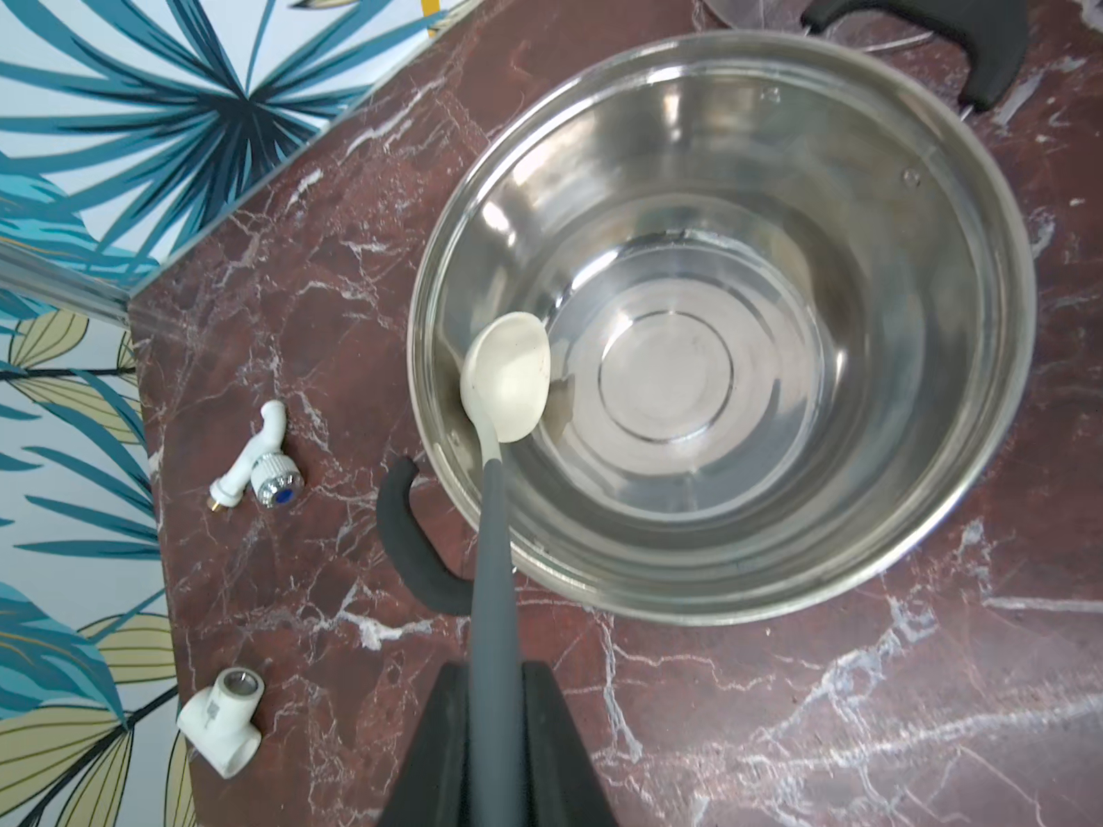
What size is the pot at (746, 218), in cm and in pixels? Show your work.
Actual span ≈ 25.5 cm
Opposite edges: (573, 78), (868, 577)
Span in pixels = √((868 − 573)² + (577 − 78)²) = 580 px
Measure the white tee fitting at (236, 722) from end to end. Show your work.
Actual span ≈ 6.3 cm
Opposite edges: (205, 688), (258, 746)
Span in pixels = √((258 − 205)² + (746 − 688)²) = 79 px
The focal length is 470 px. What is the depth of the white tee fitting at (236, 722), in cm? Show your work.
Distance from the camera = focal length × actual span ÷ span in pixels = 470 × 6.3 ÷ 79 = 37.5 cm
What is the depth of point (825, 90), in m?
0.216
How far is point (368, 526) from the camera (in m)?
0.391
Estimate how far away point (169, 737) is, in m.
0.471
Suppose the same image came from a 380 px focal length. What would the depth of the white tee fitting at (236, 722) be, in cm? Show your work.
Distance from the camera = focal length × actual span ÷ span in pixels = 380 × 6.3 ÷ 79 = 30.3 cm
